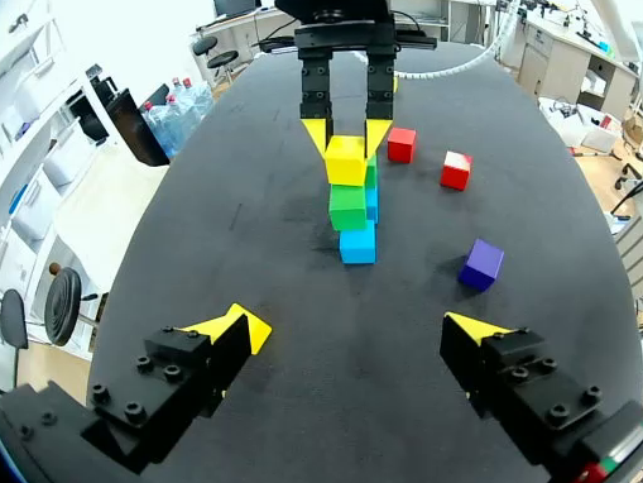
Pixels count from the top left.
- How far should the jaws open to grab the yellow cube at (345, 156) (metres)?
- Around 0.031 metres, I'd say.
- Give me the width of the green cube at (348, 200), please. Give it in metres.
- That'd be about 0.030 metres.
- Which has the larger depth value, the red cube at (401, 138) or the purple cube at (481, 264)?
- The red cube, by depth.
